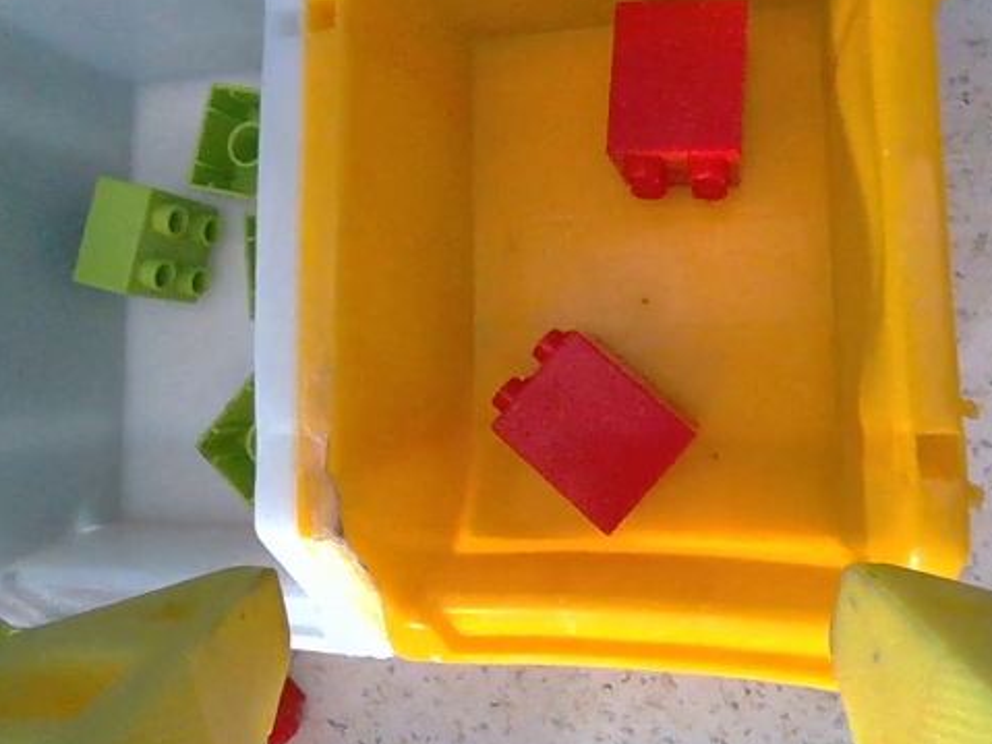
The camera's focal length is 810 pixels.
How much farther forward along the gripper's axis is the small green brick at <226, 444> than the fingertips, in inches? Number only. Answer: 4.6
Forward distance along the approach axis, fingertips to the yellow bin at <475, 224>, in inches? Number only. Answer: 6.0
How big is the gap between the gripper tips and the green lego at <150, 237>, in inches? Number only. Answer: 7.5
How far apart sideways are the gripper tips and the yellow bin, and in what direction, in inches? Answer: left: 0.9
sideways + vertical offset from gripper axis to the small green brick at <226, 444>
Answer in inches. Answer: left: 3.6; down: 2.4
